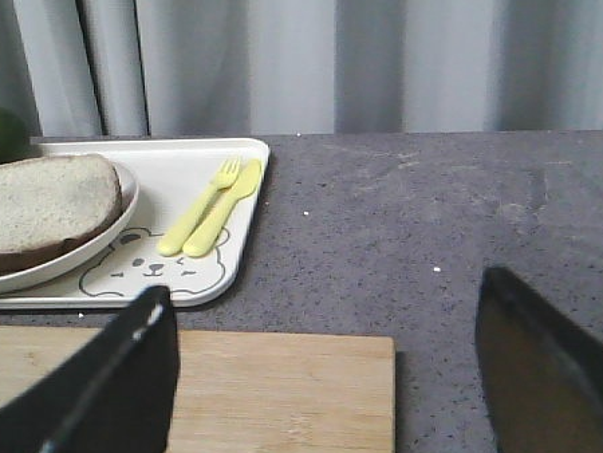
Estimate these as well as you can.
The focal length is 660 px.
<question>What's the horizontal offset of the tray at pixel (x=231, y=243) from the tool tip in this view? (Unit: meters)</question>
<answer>0.078 m to the left</answer>
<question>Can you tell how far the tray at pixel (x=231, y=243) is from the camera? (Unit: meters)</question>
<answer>0.545 m</answer>
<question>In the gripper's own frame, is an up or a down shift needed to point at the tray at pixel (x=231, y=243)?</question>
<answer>down</answer>
